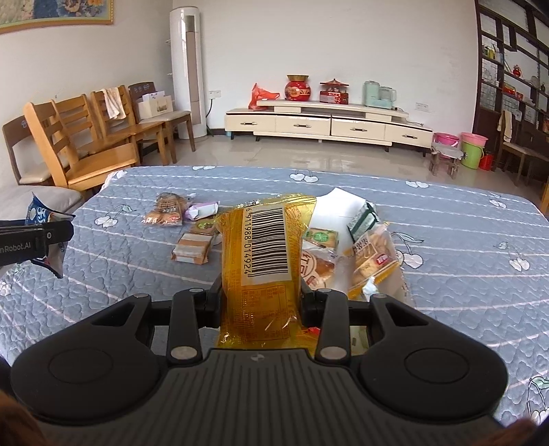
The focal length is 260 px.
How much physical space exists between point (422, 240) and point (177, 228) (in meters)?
0.414

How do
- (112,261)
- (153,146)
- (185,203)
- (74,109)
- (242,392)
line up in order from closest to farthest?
(242,392) → (112,261) → (185,203) → (74,109) → (153,146)

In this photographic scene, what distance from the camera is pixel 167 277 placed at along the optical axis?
0.324 meters

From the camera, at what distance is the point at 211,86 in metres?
2.553

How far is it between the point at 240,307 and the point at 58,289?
0.362m

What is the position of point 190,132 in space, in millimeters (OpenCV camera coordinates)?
(-687, -824, 2263)

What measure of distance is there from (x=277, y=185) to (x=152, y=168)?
0.386 meters

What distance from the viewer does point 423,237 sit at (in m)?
0.370

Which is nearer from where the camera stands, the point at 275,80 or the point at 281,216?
the point at 281,216

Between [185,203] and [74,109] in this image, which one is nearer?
[185,203]

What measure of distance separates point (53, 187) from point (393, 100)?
2.751m

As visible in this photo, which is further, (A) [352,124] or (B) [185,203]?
(A) [352,124]

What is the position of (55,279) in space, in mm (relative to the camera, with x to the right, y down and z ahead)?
(-338, 97, 305)

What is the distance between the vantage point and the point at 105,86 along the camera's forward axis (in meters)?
1.615

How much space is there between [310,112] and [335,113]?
0.805 feet

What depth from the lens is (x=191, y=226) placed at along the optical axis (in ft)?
1.386

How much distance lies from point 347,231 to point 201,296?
339 mm

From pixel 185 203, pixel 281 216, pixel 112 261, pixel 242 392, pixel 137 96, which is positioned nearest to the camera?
pixel 242 392

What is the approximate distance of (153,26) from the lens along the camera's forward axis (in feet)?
6.188

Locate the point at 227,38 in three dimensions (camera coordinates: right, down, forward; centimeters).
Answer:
(-37.4, -191.5, 220.6)

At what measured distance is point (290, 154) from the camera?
2.221 meters

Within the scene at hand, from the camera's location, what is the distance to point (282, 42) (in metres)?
2.129

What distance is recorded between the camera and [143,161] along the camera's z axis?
6.994ft
